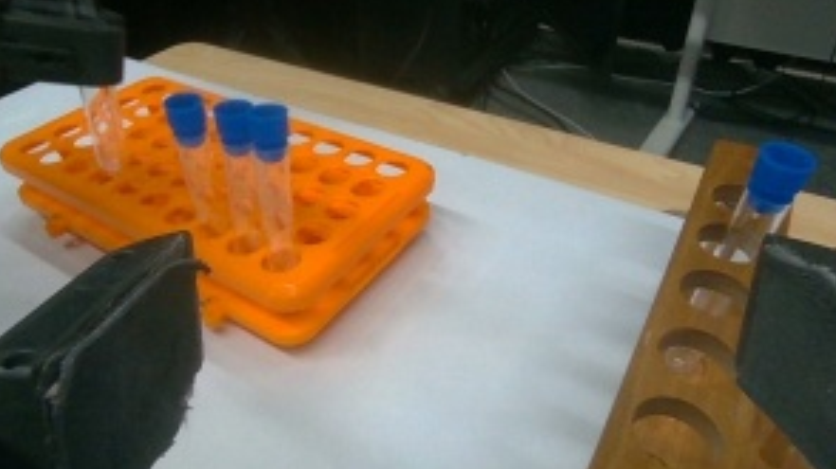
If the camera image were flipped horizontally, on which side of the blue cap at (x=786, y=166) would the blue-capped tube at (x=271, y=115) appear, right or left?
Right.
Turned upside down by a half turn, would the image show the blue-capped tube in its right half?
Yes.
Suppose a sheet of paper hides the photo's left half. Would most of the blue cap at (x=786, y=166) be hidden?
No.
